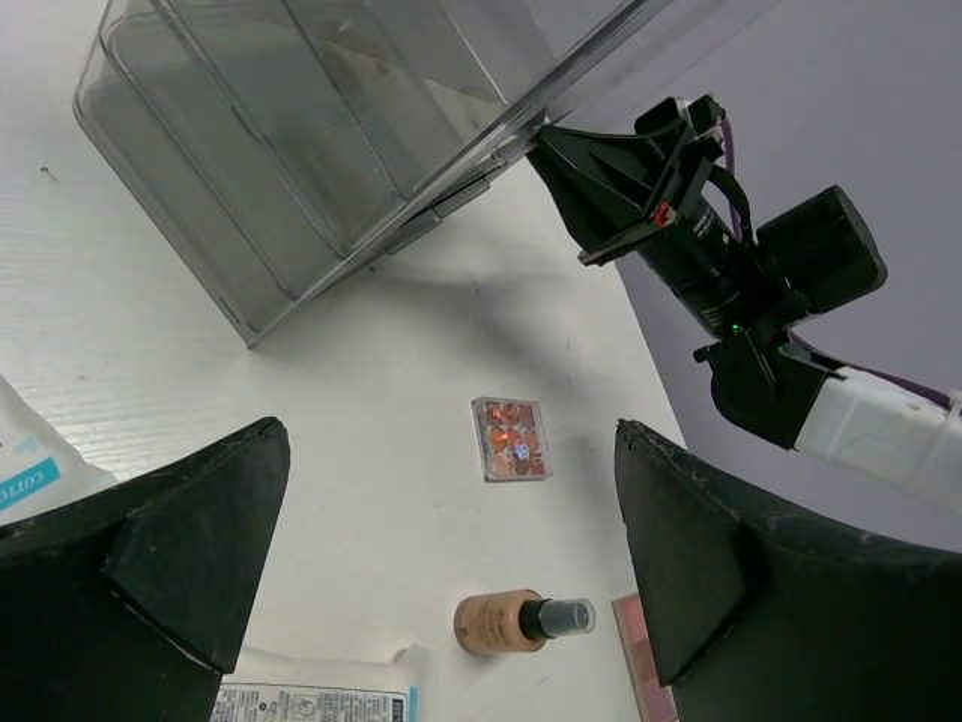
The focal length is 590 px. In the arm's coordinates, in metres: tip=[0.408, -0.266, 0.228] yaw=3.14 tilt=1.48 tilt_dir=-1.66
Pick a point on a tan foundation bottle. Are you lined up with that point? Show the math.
Tan foundation bottle: at (499, 623)
Where the gripper would land, going straight down: (159, 571)
Offset right in the image ≈ 0.187 m
Offset up in the image ≈ -0.009 m
Image right, in the arm's axes = (cos(yaw), sin(yaw)) = (cos(3.14), sin(3.14)) = (-1.000, 0.002)
Image up, in the arm's axes = (-sin(yaw), cos(yaw)) = (-0.002, -1.000)
Move = offset right × image right + offset up × image up = 0.187 × (-1.000, 0.002) + (-0.009) × (-0.002, -1.000) = (-0.187, 0.009) m
New position = tip + move = (0.408, -0.266) + (-0.187, 0.009) = (0.221, -0.257) m
Length of the move = √((-0.187)² + 0.009²) = 0.187 m
Lined up (within 0.02 m)? 0.187 ≥ 0.02, so no
